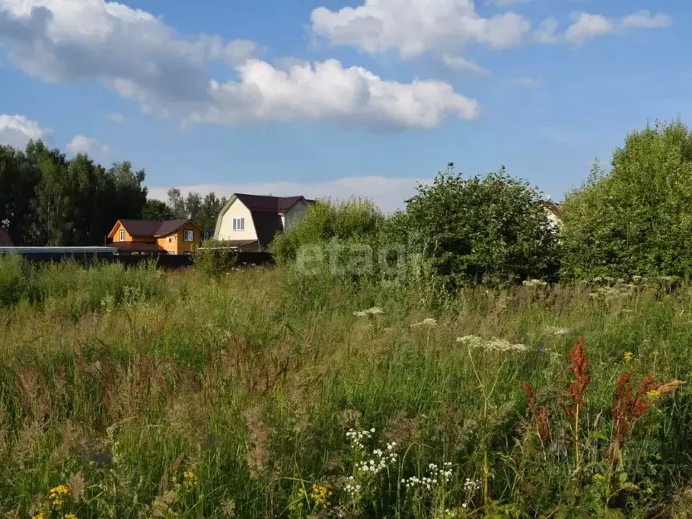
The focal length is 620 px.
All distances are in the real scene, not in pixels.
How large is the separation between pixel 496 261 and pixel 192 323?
18.5 ft

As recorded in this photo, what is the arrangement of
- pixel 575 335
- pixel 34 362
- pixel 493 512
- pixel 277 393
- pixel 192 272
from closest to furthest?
pixel 493 512
pixel 277 393
pixel 34 362
pixel 575 335
pixel 192 272

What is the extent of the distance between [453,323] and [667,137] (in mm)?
20895

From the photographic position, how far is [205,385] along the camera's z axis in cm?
374

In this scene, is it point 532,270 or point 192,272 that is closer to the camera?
point 532,270

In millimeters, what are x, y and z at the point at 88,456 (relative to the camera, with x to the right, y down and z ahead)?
(-1112, 851, 2699)

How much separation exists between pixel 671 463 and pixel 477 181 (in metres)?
8.21

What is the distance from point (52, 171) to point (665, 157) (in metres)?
44.9

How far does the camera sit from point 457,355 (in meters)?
4.78

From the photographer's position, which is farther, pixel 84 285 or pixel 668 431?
pixel 84 285

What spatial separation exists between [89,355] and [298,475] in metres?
3.34

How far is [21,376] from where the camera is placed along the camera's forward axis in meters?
3.73

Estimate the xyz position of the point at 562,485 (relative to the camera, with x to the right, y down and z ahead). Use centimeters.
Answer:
(112, 117, 319)

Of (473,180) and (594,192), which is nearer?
(473,180)

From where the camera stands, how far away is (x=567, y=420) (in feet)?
11.8

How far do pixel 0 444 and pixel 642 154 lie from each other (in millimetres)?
22405

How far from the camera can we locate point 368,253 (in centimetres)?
1019

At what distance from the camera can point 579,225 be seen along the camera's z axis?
12.3m

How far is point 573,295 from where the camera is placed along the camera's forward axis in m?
8.16

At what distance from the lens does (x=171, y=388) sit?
13.9 feet

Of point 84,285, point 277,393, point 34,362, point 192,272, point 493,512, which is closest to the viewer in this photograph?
point 493,512

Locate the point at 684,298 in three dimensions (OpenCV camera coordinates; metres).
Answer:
(4.36, 0.51, 7.88)

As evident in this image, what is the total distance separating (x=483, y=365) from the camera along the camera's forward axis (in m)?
4.51
